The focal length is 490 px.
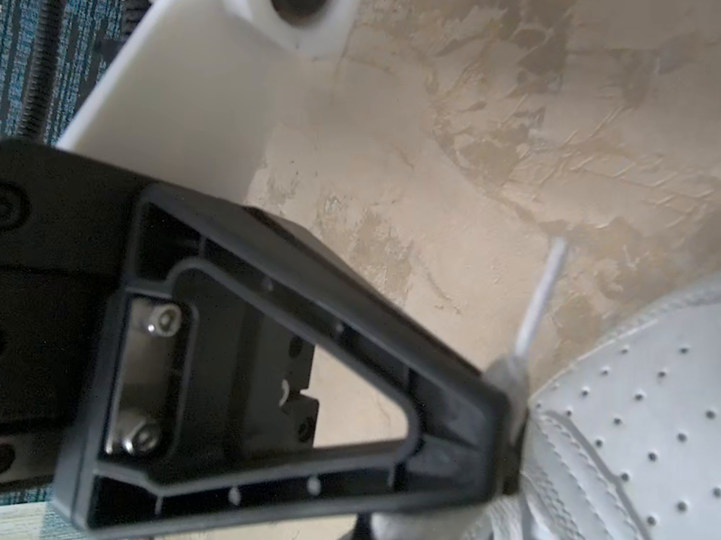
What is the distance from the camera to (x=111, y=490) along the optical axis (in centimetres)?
9.8

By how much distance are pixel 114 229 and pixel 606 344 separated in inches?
5.03

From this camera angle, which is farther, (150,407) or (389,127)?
(389,127)

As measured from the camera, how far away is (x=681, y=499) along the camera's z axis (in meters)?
0.106

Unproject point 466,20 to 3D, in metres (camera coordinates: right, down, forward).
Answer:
(0.063, -0.138, 0.282)

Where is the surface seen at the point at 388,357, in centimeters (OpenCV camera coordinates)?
(0.5, 1.4, 8.3)

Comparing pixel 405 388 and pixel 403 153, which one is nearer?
pixel 405 388

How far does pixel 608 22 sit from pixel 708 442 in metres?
0.172

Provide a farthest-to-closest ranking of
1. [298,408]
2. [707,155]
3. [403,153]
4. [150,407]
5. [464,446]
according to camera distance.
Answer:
[403,153]
[707,155]
[298,408]
[150,407]
[464,446]

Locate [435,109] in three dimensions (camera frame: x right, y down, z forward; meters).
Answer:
(0.046, -0.092, 0.295)

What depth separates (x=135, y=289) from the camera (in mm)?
96

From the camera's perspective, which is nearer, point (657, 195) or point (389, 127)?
point (657, 195)

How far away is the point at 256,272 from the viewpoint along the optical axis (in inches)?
3.69

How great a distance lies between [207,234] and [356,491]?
0.050 metres

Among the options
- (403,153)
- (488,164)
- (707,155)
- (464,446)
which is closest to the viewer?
(464,446)

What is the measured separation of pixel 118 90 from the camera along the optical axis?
0.109 m

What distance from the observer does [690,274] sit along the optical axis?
0.545 ft

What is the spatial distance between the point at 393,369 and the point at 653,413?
0.246 ft

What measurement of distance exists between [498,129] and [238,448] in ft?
0.657

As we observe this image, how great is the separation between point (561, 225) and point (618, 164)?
33 mm

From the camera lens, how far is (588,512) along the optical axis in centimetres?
11.7

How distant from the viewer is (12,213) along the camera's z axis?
0.087 metres

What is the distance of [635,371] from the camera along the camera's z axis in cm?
12.3
